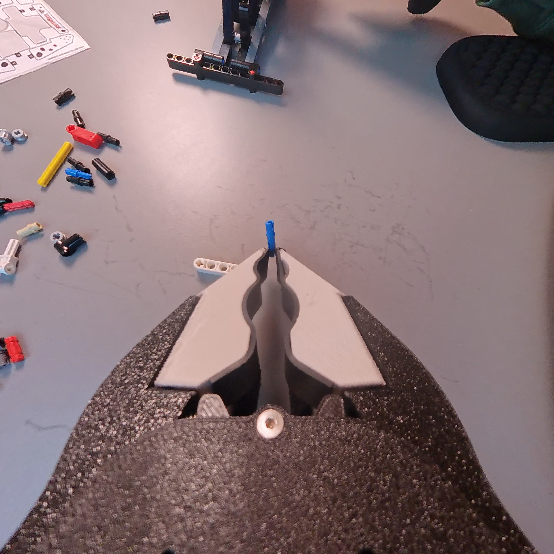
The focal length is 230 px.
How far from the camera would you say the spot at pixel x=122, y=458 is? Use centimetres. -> ~4.7 centimetres
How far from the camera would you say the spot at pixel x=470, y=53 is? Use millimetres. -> ~233 millimetres
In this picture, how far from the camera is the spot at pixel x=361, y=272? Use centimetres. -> ~17.2 centimetres
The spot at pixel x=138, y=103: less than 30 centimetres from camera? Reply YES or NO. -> YES
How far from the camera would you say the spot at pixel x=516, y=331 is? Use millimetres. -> ~169 millimetres
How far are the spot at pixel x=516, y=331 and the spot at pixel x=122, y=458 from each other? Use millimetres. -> ~239 millimetres
